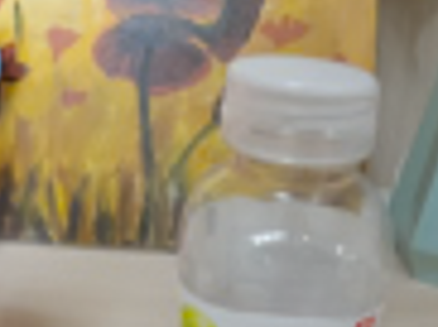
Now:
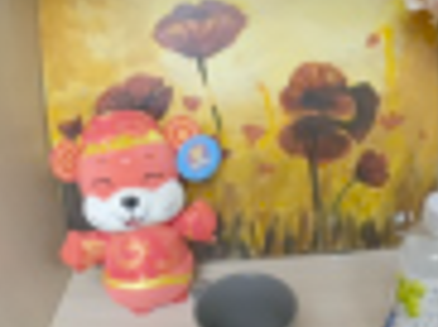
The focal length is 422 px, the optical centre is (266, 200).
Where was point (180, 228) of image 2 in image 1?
out of view
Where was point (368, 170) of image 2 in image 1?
hidden
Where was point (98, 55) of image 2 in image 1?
out of view
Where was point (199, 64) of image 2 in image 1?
out of view
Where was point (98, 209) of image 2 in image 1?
out of view
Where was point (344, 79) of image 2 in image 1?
out of view
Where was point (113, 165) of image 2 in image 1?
out of view
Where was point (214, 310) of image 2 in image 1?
out of view
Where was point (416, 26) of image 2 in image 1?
out of view
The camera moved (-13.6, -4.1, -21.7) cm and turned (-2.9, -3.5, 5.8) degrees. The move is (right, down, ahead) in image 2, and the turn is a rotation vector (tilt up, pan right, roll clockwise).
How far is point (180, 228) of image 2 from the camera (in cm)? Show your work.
In image 1: out of view, so can't triangulate
Depth by eye ≈ 46.6 cm
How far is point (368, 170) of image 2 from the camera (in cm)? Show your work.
In image 1: hidden, so can't triangulate
Depth by eye ≈ 51.8 cm
